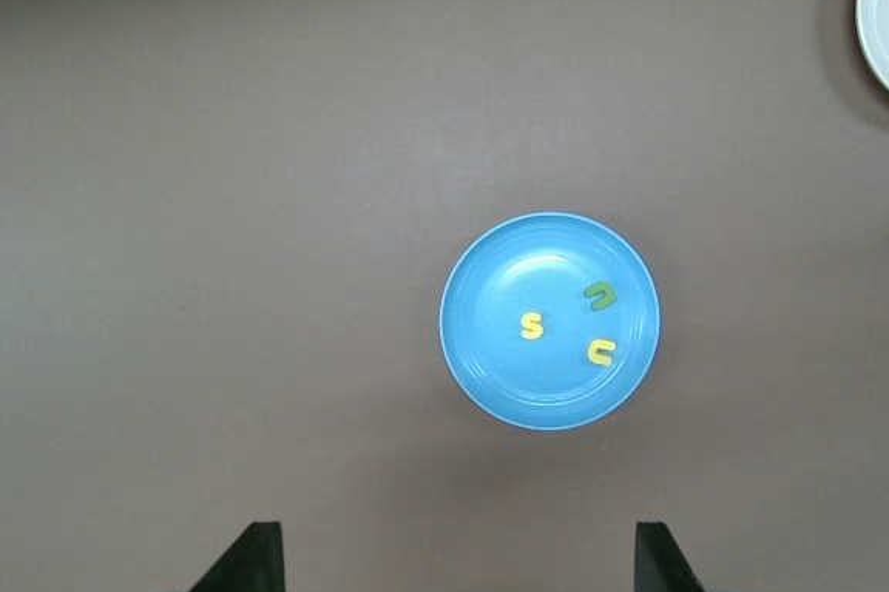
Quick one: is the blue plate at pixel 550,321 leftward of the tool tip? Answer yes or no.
No

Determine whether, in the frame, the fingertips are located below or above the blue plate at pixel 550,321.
In the frame, the fingertips are below the blue plate at pixel 550,321.

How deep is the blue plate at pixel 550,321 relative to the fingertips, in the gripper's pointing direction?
15.4 in in the pointing direction.

